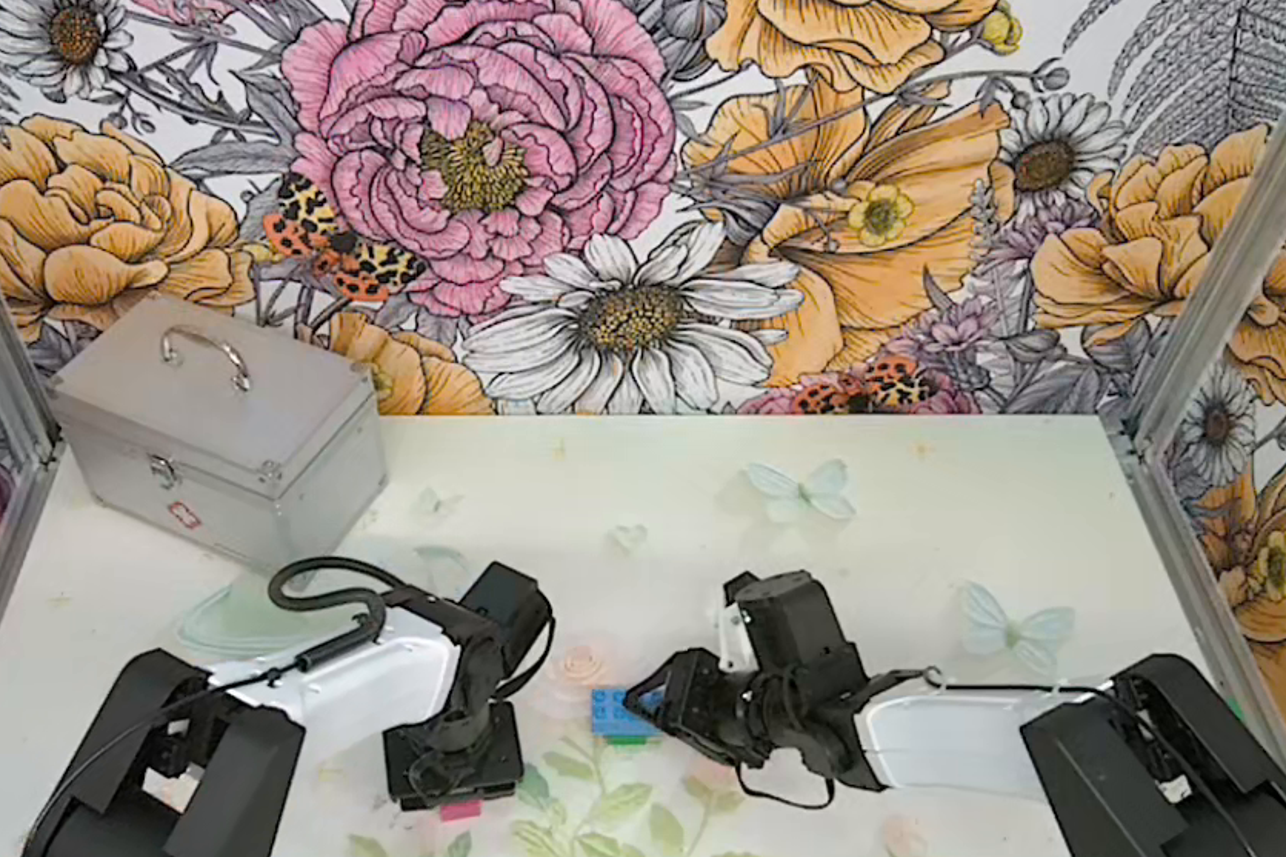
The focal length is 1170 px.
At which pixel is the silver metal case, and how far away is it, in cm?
(216, 430), 102.8 cm
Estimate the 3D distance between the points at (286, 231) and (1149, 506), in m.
0.91
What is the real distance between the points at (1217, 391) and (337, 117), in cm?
89.3
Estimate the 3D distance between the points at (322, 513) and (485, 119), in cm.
37.1
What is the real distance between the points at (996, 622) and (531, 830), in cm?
47.9
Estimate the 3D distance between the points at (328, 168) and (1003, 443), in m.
0.75
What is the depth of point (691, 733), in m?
0.90
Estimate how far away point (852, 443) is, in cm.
125.3
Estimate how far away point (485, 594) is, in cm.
82.1
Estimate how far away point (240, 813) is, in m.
0.52
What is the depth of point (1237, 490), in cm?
113.3
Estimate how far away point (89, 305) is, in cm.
115.9
